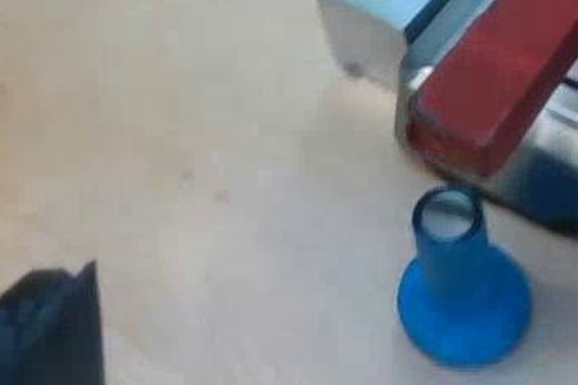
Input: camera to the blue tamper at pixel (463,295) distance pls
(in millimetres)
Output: The camera sees the blue tamper at pixel (463,295) at a depth of 354 millimeters.
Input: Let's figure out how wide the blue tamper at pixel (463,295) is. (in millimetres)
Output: The blue tamper at pixel (463,295) has a width of 47 millimeters.
